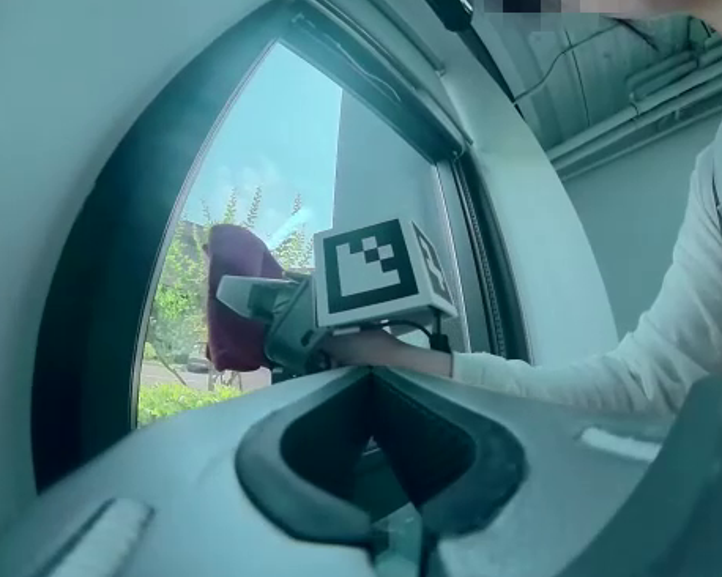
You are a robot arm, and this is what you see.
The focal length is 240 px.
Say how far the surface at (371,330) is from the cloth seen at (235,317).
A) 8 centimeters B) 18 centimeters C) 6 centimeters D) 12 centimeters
D) 12 centimeters
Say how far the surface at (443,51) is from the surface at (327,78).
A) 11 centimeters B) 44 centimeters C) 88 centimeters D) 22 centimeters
C) 88 centimeters
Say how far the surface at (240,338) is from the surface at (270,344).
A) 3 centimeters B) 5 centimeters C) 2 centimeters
B) 5 centimeters
